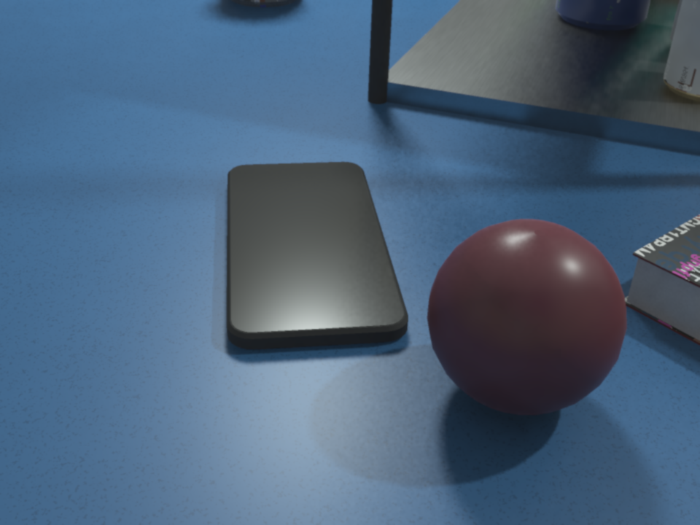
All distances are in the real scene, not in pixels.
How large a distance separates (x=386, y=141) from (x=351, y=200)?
91mm

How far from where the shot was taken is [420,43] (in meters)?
0.590

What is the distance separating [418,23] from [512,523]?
51.7cm

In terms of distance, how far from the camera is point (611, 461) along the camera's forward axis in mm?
267

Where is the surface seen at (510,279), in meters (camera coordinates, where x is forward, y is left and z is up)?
(0.249, -0.050, -0.005)

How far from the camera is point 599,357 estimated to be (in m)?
0.252

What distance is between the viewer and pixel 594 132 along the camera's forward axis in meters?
0.489

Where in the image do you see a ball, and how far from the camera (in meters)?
(526, 316), 0.245 meters

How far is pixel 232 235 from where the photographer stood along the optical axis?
14.38 inches

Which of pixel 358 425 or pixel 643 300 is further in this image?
pixel 643 300

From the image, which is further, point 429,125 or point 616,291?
point 429,125

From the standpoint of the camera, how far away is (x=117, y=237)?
37.7 centimetres

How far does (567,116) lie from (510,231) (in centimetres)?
25.4

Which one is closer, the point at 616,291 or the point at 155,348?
the point at 616,291

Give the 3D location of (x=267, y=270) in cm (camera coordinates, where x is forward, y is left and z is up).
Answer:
(34.2, 3.5, -0.4)

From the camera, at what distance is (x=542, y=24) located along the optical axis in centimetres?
63.9

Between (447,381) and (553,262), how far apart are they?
0.071m

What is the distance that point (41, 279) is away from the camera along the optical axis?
0.346 m
